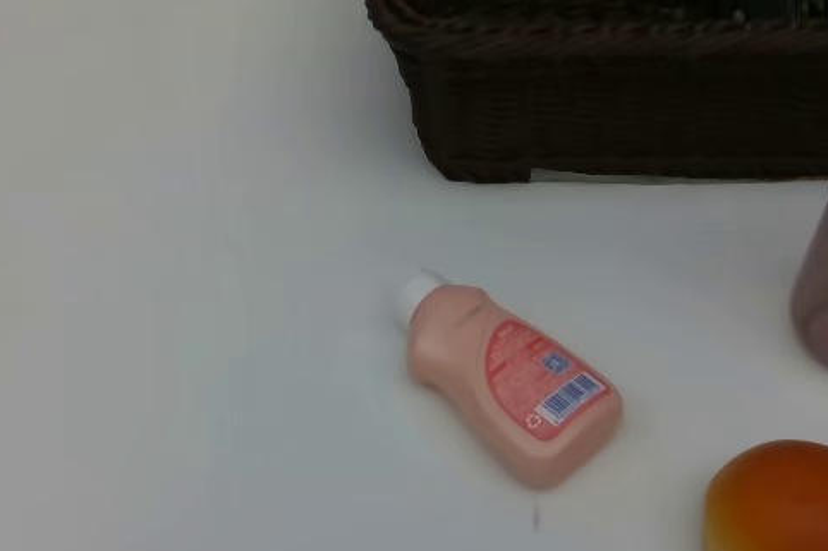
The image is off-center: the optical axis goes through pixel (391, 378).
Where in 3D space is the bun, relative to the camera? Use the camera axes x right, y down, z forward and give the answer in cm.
(14.1, 4.9, 36.5)
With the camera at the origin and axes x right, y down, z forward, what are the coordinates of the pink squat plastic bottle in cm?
(5.6, 0.7, 41.1)
